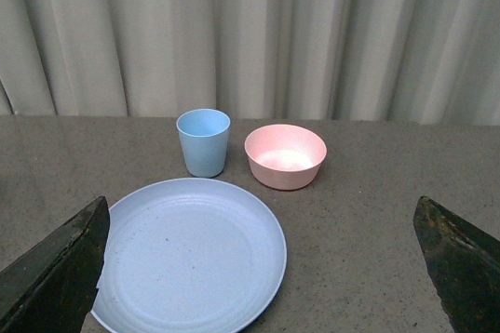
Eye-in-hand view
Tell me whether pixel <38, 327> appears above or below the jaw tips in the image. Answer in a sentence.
Pixel <38, 327> appears below the jaw tips in the image.
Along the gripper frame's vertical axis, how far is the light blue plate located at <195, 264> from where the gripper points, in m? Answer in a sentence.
The up/down move of the end effector in its own frame that lines it up with the light blue plate located at <195, 264> is 0.273m down.
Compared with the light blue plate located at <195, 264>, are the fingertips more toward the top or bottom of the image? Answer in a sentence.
The fingertips are closer to the top edge than the light blue plate located at <195, 264>.
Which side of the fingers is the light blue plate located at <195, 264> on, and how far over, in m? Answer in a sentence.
The left/right displacement of the light blue plate located at <195, 264> relative to the tool tip is 0.040m left.
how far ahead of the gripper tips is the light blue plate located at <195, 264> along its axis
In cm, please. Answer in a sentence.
Moving straight along its axis, the tool tip reaches the level of the light blue plate located at <195, 264> after 20.1cm.
